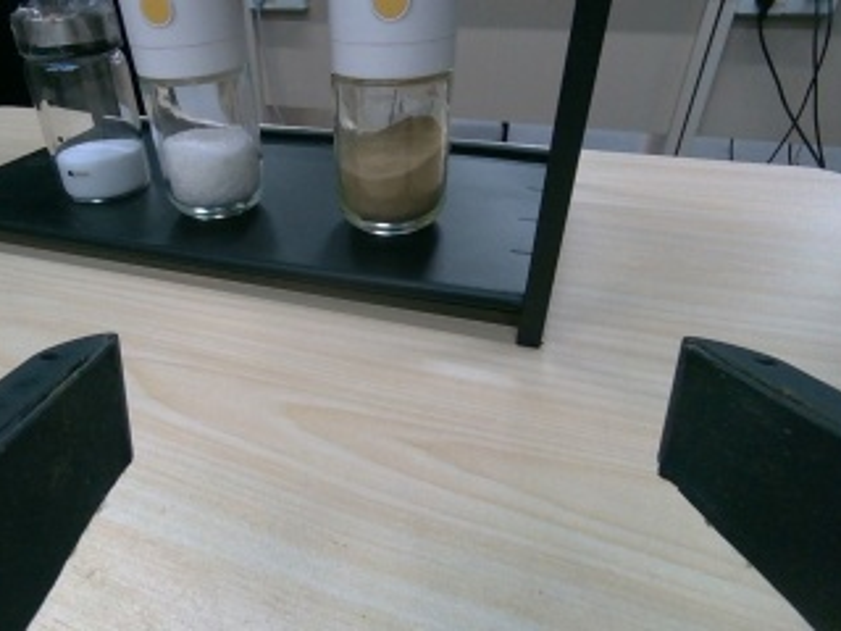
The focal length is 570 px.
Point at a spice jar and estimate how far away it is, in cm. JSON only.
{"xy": [185, 32], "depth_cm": 27.0}
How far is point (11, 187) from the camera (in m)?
0.390
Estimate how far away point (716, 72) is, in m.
1.316
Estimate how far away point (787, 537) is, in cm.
6.7
